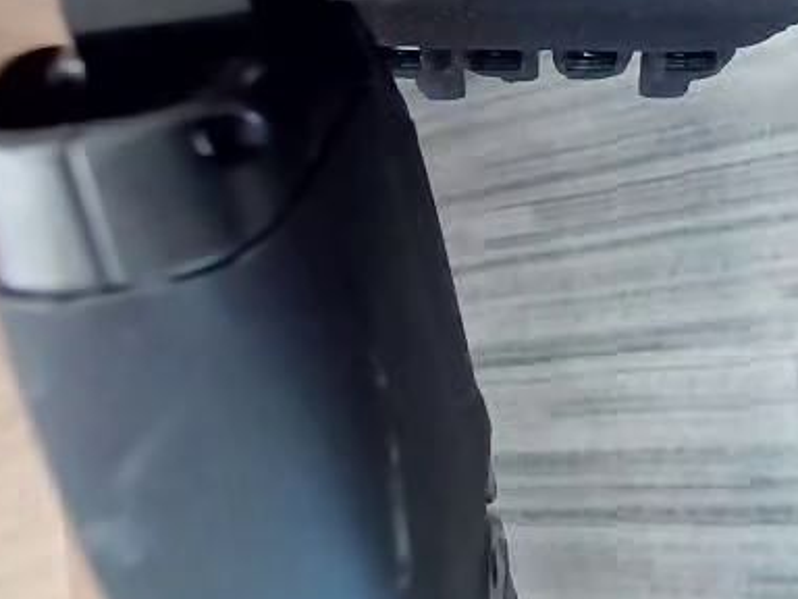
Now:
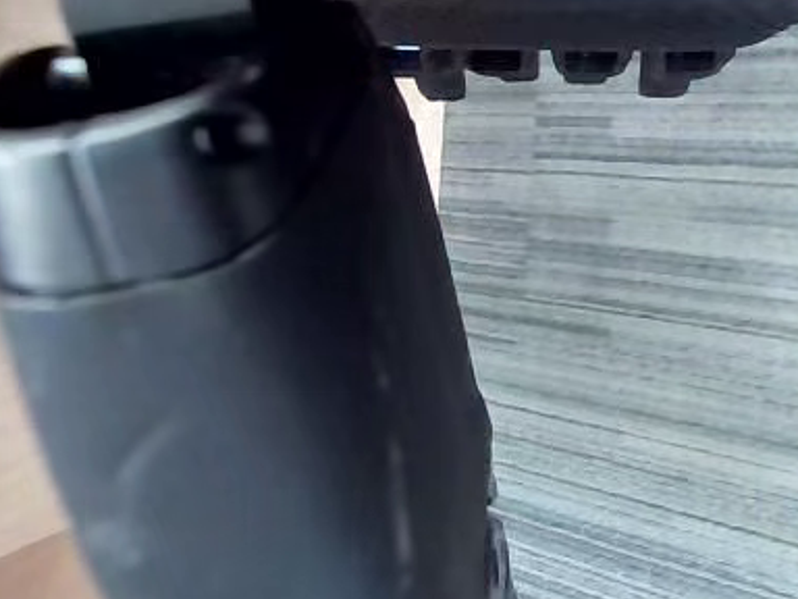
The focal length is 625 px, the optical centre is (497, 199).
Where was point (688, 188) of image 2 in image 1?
[539, 363]
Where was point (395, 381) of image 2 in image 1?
on the gripper
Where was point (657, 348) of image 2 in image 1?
[548, 524]
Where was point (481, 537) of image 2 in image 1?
on the gripper
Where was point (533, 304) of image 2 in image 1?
hidden
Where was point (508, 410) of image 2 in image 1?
out of view
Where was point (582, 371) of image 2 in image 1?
hidden
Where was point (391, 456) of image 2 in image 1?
on the gripper
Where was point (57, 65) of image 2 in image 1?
on the gripper
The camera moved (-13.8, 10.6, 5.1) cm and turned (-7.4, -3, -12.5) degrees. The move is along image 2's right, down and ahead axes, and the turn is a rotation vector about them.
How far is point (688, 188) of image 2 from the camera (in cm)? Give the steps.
Match in image 1: (539, 363)
Lens distortion: small
Without the rotation = (539, 363) rotated by (7.4, 3, 12.5) degrees = (543, 289)
Shift in x = 543 - 688 = -145 px
Pixels from centre = 543 - 497 = 46 px
Depth = (focal length × move right - pixels from centre × move ahead) / shift = (625 × (-13.8) - 46 × 5.1) / (-145) = (-8625 - 234.6) / (-145) = -8859.6 / (-145) = 61.1 cm
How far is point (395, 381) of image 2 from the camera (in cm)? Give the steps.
Match in image 1: it moves with the camera, so can't triangulate
Depth by eye ≈ 7.0 cm
